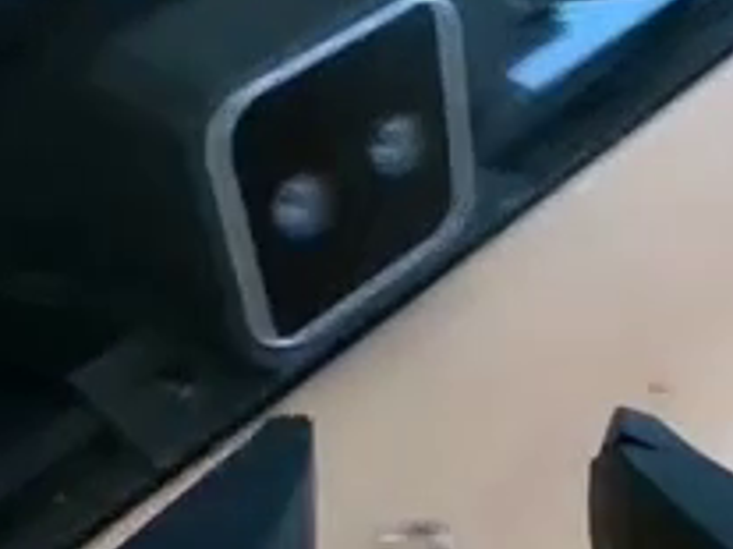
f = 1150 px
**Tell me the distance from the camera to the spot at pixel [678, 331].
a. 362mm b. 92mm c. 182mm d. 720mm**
c.

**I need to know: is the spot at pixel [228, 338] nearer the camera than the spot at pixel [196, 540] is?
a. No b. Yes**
a.

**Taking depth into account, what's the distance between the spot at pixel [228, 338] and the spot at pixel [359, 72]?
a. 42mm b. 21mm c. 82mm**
a.

